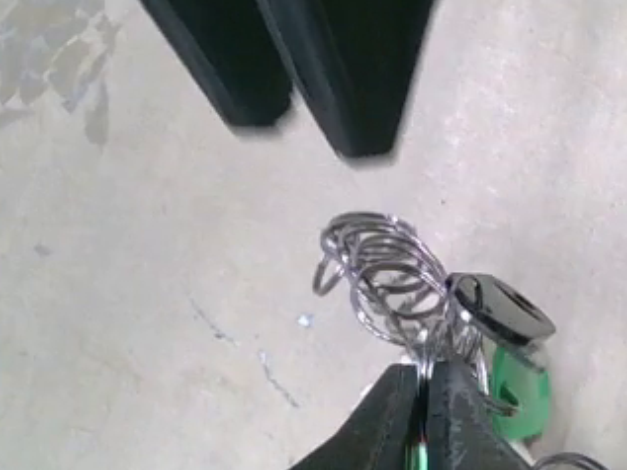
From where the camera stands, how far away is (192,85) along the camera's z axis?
1.298 ft

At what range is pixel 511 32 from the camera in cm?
33.2

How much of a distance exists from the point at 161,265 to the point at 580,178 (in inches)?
6.97

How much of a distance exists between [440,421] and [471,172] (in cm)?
22.1

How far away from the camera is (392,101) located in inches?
5.41

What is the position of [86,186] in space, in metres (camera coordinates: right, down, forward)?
(-0.098, -0.022, 0.404)

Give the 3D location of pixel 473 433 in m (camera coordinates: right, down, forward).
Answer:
(0.020, 0.025, 0.104)

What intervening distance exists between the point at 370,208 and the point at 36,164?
0.173 m

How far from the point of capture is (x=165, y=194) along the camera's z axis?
15.04 inches

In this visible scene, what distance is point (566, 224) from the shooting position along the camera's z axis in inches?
11.68

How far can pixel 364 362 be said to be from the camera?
31.5 cm

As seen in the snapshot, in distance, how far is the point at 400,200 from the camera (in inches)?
12.99

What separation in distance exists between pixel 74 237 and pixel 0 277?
40mm

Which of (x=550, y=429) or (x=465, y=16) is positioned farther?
(x=465, y=16)

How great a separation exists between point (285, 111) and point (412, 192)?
17.4cm

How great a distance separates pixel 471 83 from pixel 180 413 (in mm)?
172

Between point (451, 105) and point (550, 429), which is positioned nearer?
point (550, 429)

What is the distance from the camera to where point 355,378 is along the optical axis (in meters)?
0.315

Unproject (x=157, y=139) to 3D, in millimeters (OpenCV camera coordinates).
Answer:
(-66, -42, 395)

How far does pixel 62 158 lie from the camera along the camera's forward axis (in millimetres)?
416
